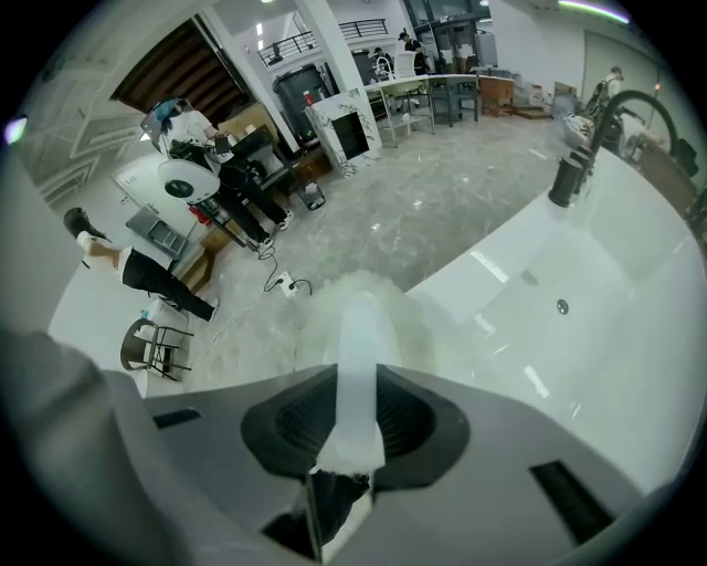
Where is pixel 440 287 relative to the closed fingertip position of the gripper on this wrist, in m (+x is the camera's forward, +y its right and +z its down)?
(0.094, 0.113, -0.050)

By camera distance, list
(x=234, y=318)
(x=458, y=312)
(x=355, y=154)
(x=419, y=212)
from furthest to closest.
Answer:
(x=355, y=154)
(x=234, y=318)
(x=419, y=212)
(x=458, y=312)

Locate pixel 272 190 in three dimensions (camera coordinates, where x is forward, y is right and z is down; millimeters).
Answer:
(1814, -1073, -1206)

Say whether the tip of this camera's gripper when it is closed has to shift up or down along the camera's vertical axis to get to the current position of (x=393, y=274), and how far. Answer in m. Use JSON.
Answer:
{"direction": "up", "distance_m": 0.113}

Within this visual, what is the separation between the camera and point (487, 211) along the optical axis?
0.855 m

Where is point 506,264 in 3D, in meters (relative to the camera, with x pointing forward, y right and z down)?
(0.180, 0.201, -0.029)

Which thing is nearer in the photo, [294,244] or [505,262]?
[505,262]

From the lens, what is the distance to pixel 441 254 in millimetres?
834

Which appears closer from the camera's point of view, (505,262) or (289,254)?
(505,262)

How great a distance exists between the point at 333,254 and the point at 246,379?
1.003 metres

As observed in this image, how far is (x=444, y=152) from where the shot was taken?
1342 millimetres

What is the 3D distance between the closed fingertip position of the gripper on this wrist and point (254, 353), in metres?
1.136

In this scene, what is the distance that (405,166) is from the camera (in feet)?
4.536

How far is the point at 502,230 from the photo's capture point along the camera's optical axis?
0.204m

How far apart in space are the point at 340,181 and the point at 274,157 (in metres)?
1.044

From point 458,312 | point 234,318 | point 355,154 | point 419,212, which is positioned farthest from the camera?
point 355,154

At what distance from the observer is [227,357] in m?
1.016

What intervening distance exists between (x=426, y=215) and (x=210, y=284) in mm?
2372

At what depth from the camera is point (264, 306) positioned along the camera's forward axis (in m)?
1.106

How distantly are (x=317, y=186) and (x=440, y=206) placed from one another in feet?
3.528

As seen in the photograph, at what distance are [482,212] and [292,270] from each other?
1.355 m

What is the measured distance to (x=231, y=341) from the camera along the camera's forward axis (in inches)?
42.32

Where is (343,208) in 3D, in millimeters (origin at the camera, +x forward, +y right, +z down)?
(1343, -121, -661)

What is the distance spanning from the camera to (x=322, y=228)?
51.17 inches

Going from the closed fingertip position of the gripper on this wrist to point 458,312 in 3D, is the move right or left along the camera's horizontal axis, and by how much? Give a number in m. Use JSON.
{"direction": "right", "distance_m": 0.127}

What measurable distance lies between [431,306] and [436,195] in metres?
1.210
